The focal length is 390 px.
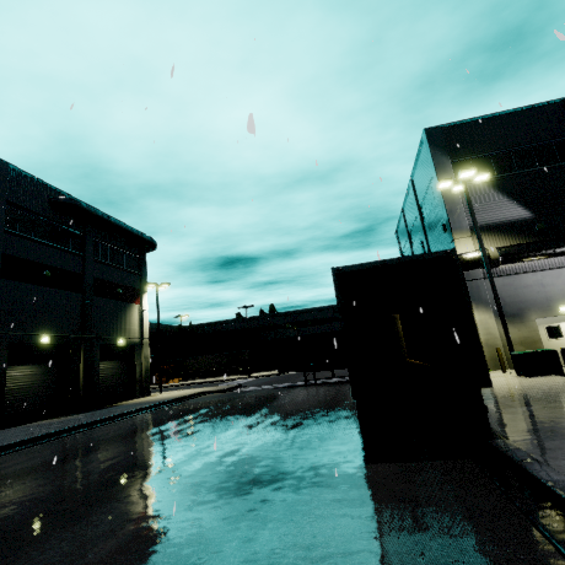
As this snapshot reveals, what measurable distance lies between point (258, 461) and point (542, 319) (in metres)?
19.6

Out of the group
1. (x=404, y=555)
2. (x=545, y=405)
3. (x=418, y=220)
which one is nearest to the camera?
(x=404, y=555)

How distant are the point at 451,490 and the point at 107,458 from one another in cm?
939

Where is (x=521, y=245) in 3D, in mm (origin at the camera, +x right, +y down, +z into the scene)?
(12773, -2184, 21843)

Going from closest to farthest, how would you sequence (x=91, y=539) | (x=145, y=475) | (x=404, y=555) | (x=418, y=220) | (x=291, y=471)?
(x=404, y=555)
(x=91, y=539)
(x=291, y=471)
(x=145, y=475)
(x=418, y=220)

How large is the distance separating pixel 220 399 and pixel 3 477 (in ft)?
54.3

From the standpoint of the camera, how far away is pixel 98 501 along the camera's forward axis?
7.79m

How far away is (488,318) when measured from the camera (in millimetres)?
22784

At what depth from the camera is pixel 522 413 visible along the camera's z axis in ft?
34.0

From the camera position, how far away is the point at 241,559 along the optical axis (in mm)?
5035

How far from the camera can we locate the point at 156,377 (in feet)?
204

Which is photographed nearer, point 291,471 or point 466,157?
point 291,471

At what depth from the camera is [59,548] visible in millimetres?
5850

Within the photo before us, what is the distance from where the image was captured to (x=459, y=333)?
9.88m

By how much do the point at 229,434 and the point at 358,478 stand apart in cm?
688

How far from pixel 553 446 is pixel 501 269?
18065 millimetres

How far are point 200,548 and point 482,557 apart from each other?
3.29 metres

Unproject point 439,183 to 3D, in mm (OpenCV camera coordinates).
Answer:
(8196, -5344, 20779)

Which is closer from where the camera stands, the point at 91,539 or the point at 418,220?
the point at 91,539

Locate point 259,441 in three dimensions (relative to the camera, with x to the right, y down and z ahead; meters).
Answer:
(-0.70, 4.45, 11.80)

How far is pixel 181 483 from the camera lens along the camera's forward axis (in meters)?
8.45

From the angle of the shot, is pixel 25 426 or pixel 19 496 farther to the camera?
pixel 25 426

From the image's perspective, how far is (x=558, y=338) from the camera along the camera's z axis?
73.1 feet
